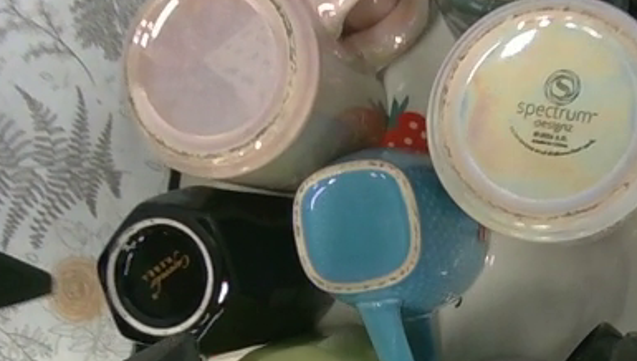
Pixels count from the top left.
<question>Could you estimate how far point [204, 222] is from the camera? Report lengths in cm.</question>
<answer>Roughly 29.0 cm from the viewpoint.</answer>
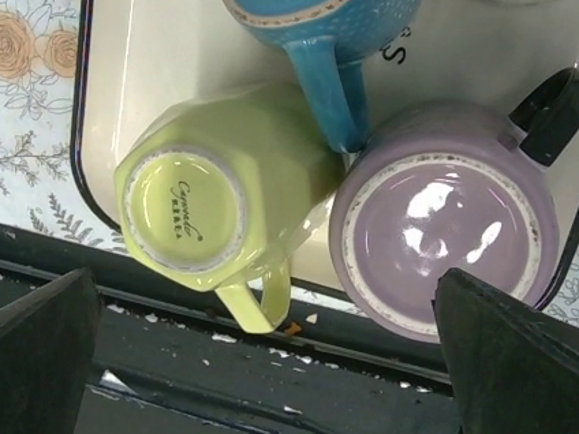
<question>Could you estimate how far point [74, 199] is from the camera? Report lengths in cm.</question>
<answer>Roughly 35.8 cm from the viewpoint.</answer>
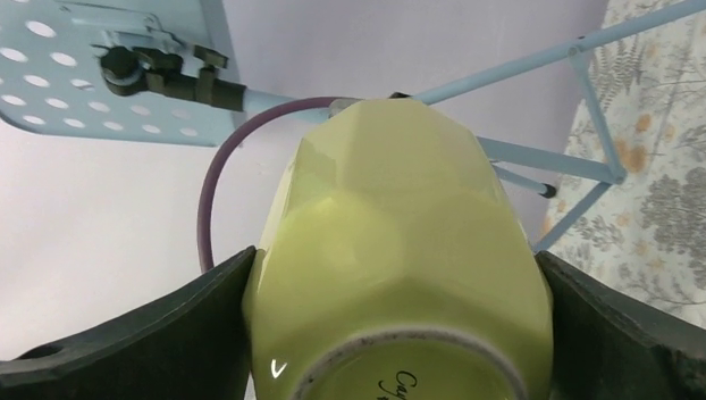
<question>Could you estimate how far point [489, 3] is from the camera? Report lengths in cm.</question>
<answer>Roughly 64.2 cm from the viewpoint.</answer>
